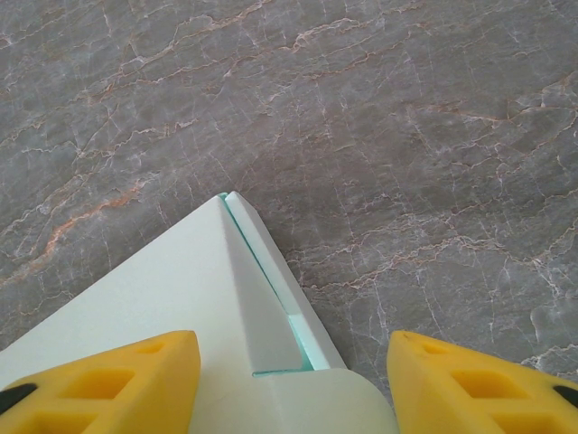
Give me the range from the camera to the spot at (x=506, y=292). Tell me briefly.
I'd say 17 centimeters.
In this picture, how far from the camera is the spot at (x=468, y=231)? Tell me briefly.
Looks like 17 centimeters.
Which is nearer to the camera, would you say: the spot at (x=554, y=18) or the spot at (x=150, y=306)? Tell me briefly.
The spot at (x=150, y=306) is the nearer one.
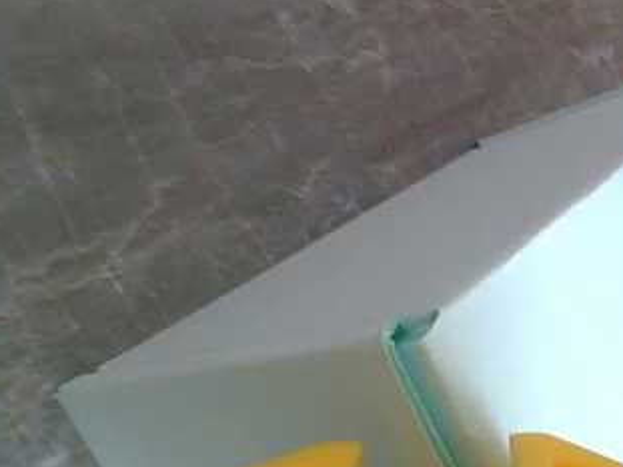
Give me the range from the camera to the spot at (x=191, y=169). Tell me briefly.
I'd say 19 centimeters.
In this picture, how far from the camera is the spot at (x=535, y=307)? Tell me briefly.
Looks like 10 centimeters.
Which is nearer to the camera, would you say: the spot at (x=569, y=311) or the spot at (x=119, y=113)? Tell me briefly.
The spot at (x=569, y=311) is the nearer one.
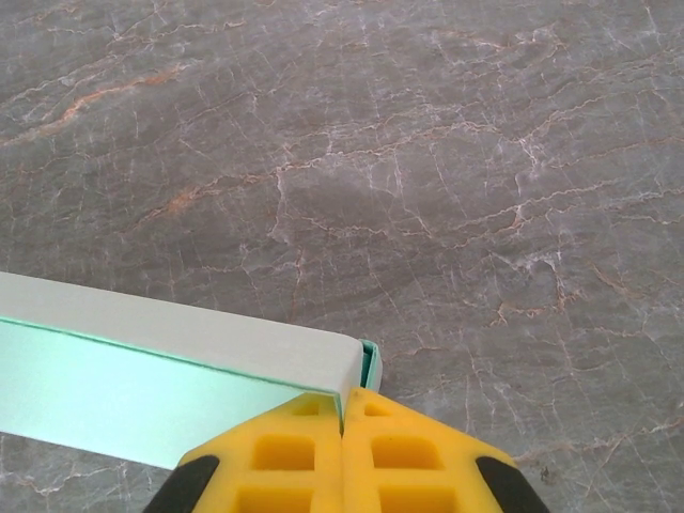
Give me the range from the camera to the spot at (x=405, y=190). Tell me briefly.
I'd say 24 centimeters.
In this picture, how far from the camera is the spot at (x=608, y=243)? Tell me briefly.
Looks like 22 centimeters.
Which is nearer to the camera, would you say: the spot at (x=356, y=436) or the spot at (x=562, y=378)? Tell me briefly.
The spot at (x=356, y=436) is the nearer one.
